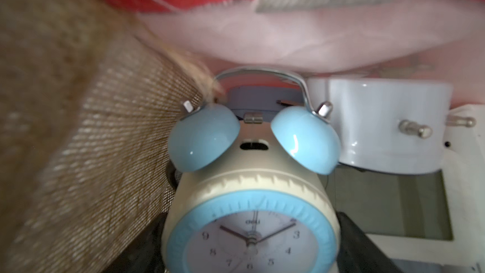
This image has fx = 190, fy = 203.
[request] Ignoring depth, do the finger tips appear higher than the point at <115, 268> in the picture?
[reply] yes
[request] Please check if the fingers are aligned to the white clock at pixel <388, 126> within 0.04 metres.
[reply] no
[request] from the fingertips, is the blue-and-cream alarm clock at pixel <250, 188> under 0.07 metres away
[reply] yes
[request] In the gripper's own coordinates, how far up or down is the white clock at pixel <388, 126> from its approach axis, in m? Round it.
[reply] 0.04 metres up
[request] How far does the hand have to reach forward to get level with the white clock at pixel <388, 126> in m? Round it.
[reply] 0.02 metres
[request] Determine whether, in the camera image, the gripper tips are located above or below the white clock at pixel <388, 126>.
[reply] below
